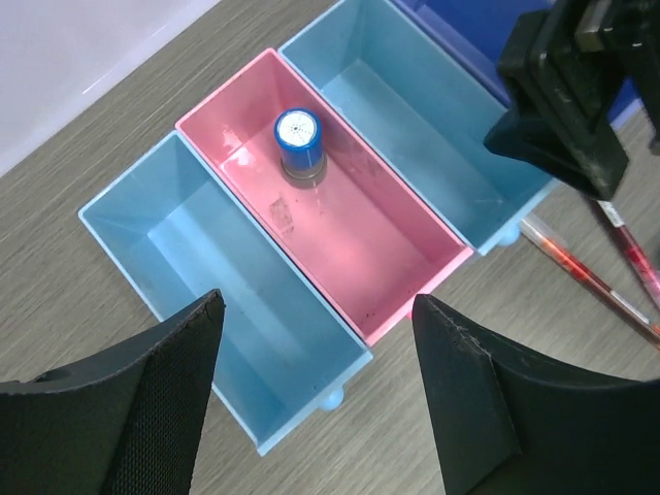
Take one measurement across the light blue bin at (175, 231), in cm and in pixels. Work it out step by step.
True size ≈ 16.8 cm
Edge pixels: (120, 175), (319, 407)
Size in pixels = √((319 − 120)² + (407 − 175)²) = 306 px
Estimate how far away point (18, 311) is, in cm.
28.8
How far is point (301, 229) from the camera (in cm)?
28.9
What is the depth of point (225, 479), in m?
0.265
